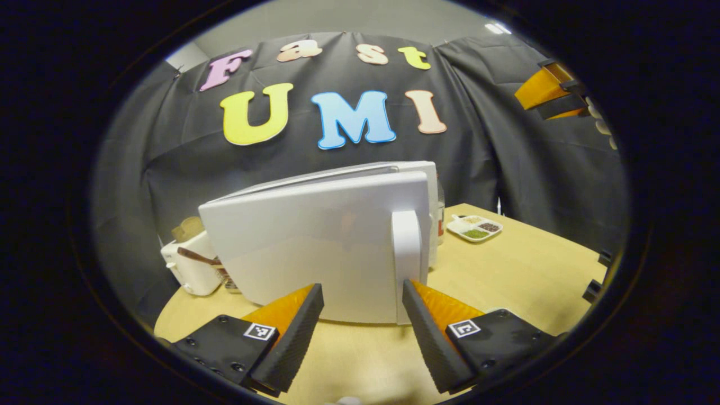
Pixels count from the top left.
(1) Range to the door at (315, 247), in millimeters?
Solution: I'd say 179mm.
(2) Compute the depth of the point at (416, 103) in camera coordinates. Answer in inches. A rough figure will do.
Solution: About 30in.
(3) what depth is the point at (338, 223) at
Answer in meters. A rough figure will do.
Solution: Looks like 0.17m.
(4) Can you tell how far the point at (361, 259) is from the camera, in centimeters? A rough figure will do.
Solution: I'd estimate 17cm.
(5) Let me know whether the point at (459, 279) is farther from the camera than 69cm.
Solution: no
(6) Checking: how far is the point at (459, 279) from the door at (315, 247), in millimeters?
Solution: Around 324mm, point to point.
